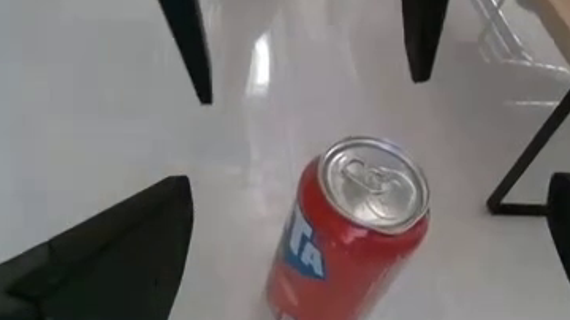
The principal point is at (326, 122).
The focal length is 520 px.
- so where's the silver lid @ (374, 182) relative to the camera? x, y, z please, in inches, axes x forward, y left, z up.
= (9.3, -0.9, -1.1)
